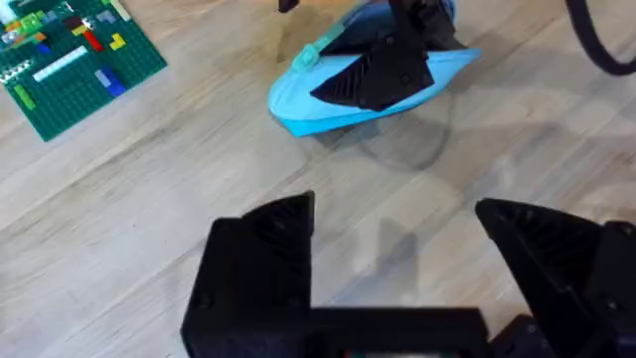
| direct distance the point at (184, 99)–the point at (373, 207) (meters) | 0.256 |
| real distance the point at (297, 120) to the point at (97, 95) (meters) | 0.233 |
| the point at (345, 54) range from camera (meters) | 0.354 |
